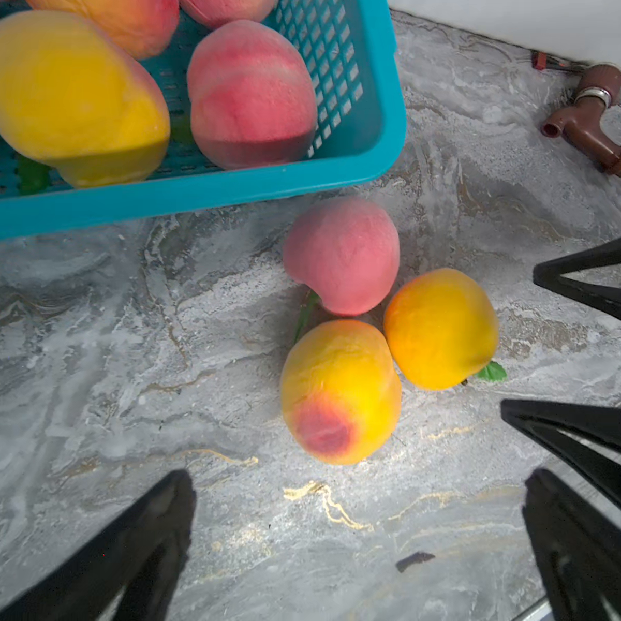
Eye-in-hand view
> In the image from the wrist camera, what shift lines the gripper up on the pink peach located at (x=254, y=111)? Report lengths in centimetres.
left 5.9 centimetres, up 8.6 centimetres
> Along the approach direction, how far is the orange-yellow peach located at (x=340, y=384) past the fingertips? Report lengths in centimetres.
8.9 centimetres
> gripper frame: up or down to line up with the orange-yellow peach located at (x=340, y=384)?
down
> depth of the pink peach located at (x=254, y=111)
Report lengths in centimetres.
18.9 centimetres
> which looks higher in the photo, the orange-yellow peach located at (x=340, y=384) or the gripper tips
the orange-yellow peach located at (x=340, y=384)
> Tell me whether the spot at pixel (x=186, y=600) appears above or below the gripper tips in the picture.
below
